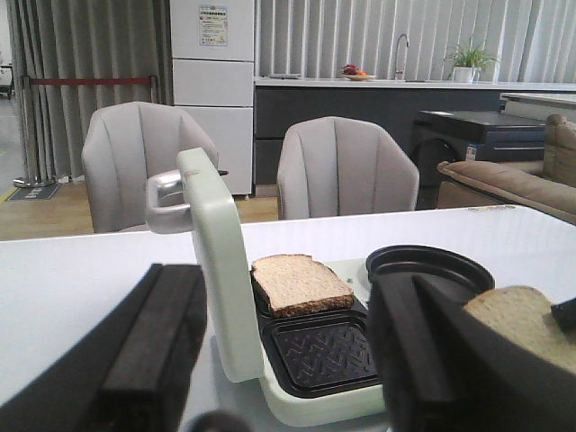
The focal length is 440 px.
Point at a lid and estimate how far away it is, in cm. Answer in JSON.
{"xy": [217, 234], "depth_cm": 31.4}
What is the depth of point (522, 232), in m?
0.958
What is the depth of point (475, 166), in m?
1.847
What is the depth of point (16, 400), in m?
0.061
